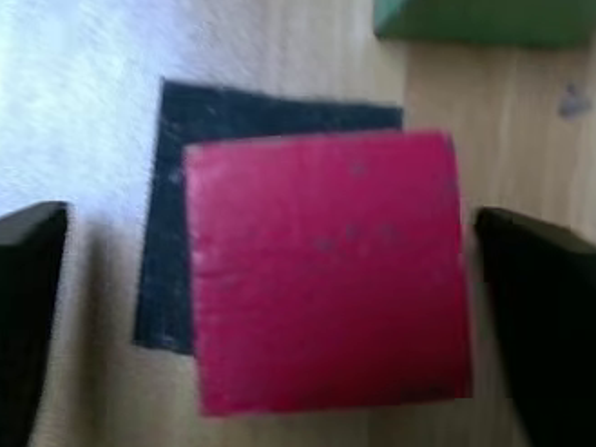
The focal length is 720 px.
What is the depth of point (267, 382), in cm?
10.6
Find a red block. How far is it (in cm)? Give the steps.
Pixel: (328, 290)
Opposite edges: (193, 280), (463, 264)
Size in pixels = √((463 - 193)² + (280 - 264)²) = 270 px
Actual size ≈ 4.1 cm
Distance = focal length × actual size / size in pixels = 720 × 4.1 / 270 = 10.9 cm
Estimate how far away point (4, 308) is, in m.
0.09
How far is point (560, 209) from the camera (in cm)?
14.5
